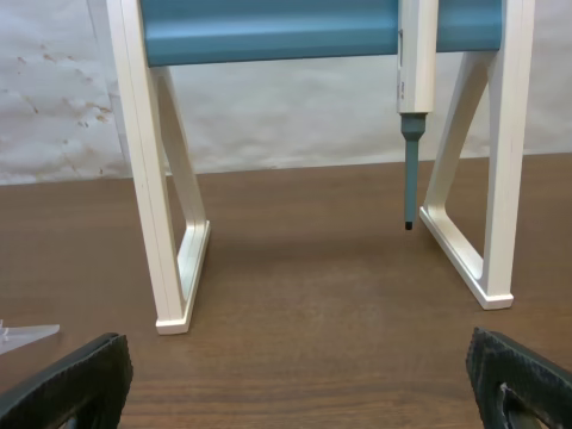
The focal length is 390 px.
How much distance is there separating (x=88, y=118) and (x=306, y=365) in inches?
19.73

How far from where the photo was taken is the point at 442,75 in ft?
1.917

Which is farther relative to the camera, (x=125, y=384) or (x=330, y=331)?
(x=330, y=331)

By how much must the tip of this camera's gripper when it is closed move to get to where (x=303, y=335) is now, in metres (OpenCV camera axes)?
(0.011, 0.072, 0.233)

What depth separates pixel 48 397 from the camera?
70 mm

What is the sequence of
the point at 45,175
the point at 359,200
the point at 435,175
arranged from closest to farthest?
the point at 435,175 < the point at 359,200 < the point at 45,175

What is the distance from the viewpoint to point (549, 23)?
561mm

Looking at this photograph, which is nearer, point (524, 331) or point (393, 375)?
point (393, 375)

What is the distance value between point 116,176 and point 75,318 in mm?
324

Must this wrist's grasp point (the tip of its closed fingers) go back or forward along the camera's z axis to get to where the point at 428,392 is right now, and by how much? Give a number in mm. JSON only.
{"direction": "forward", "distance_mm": 178}

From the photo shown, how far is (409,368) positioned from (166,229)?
0.220 m

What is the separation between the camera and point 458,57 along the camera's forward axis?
575mm

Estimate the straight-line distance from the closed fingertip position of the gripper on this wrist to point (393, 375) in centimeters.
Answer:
22.6

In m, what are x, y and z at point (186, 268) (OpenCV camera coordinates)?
(-0.099, 0.055, 0.396)

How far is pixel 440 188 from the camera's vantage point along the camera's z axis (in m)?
0.437

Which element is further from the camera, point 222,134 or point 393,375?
point 222,134

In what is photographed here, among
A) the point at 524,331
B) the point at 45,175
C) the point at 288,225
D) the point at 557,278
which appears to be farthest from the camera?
the point at 45,175

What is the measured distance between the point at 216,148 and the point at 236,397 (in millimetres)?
422

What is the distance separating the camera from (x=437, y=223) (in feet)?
1.443

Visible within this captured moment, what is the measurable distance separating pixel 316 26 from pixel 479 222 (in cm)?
32.3

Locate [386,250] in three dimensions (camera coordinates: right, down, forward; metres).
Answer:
(0.112, 0.040, 0.430)

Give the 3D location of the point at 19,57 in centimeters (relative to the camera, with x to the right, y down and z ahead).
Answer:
(-37.1, -21.9, 55.7)

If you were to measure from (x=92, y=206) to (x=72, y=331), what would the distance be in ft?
0.822

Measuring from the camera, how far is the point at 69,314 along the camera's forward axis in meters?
0.371

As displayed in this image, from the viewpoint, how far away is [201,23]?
0.277 m

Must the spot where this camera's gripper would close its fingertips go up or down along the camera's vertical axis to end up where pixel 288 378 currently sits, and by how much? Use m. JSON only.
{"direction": "down", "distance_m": 0.094}

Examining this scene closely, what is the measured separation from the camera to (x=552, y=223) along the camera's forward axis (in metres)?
0.456
